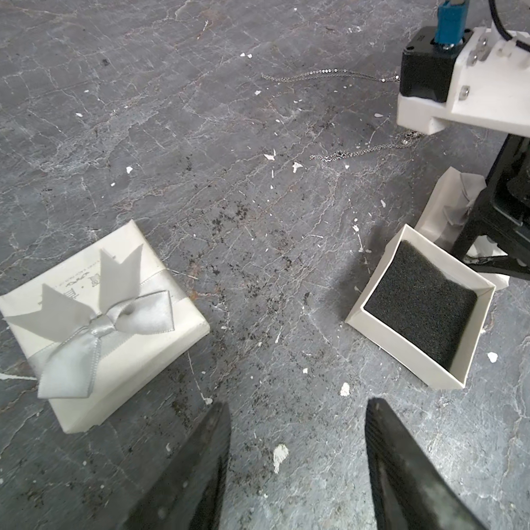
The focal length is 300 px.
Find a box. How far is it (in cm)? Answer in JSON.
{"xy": [441, 380], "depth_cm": 18.6}
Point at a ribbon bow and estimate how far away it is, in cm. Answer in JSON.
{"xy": [88, 334], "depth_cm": 14.1}
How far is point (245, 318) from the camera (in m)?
0.197
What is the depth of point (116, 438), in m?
0.161
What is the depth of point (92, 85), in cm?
26.0
